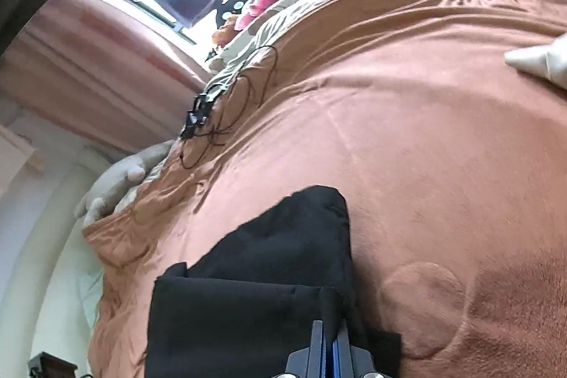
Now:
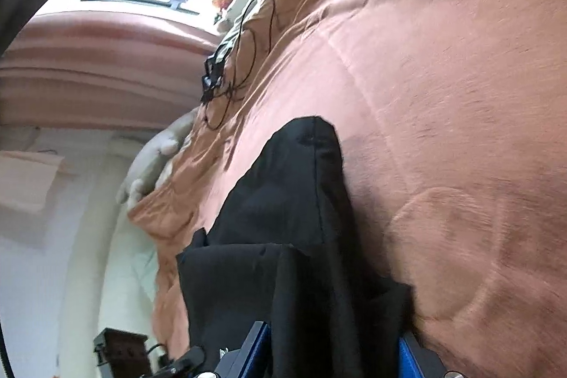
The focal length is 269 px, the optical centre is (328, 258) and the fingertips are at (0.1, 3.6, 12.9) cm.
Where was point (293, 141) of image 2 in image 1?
[317, 205]
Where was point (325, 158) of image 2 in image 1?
[345, 226]
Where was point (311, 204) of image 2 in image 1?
[332, 261]
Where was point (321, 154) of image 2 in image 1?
[343, 222]
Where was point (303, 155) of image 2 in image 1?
[326, 219]
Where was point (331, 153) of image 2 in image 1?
[347, 223]
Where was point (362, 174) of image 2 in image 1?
[356, 244]
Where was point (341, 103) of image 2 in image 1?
[337, 177]
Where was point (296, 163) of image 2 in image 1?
[317, 224]
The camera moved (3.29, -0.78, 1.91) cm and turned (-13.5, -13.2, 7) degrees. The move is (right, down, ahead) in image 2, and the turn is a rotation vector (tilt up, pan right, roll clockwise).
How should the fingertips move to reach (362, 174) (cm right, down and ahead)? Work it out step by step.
Match in image 1: (356, 244)
Lens distortion: small
Without the rotation = (356, 244) rotated by (13.5, 13.2, -7) degrees = (418, 168)
Shift in x = 418 - 362 = 56 px
Pixels from centre = 418 - 328 = 90 px
Depth = (focal length * move right - pixels from centre * move ahead) / shift = (269 * 3.29 - 90 * 1.91) / 56 = (885.01 - 171.9) / 56 = 713.11 / 56 = 12.7 cm
Right of the camera: about 1.7 cm
Down from the camera: about -4.1 cm
Offset = (right, down, depth) - fingertips = (1.7, -4.1, 12.7) - (0.1, 3.6, 12.9) = (1.6, -7.7, -0.2) cm
Between the fingers? no
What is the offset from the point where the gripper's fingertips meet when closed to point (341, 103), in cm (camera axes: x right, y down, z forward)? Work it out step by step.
Match in image 1: (337, 177)
Lens distortion: large, but it mostly cancels out here
Without the rotation = (337, 177) rotated by (13.5, 13.2, -7) degrees = (390, 92)
Shift in x = 390 - 341 = 49 px
Pixels from centre = 390 - 328 = 62 px
Depth = (focal length * move right - pixels from centre * move ahead) / shift = (269 * 3.29 - 62 * 1.91) / 49 = (885.01 - 118.42) / 49 = 766.59 / 49 = 15.6 cm
Right of the camera: about 0.9 cm
Down from the camera: about -10.2 cm
Offset = (right, down, depth) - fingertips = (0.9, -10.2, 15.6) - (0.1, 3.6, 12.9) = (0.8, -13.8, 2.7) cm
Between the fingers? no
